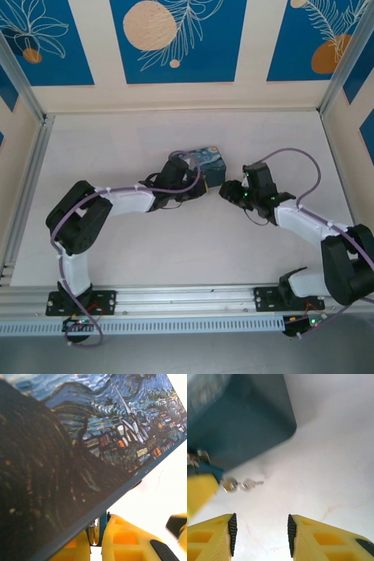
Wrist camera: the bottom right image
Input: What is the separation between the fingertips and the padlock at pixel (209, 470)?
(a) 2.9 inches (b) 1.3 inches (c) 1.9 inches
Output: a
